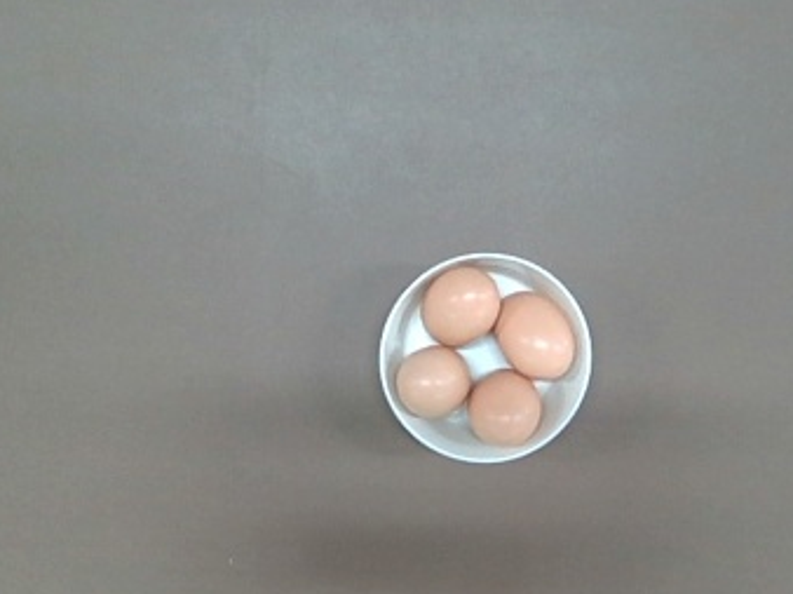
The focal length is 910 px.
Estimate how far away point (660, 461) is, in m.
0.579
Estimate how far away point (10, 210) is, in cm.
55.3
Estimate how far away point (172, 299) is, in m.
0.563
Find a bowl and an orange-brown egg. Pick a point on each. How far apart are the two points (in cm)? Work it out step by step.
Bowl: at (446, 435), depth: about 54.0 cm
Orange-brown egg: at (503, 400), depth: about 52.2 cm
Gap across the image: about 3.7 cm
Depth gap = 54.0 - 52.2 = 1.8 cm
Distance = sqrt(gap across the image^2 + depth gap^2) = sqrt(3.7^2 + 1.8^2) = 4.1 cm
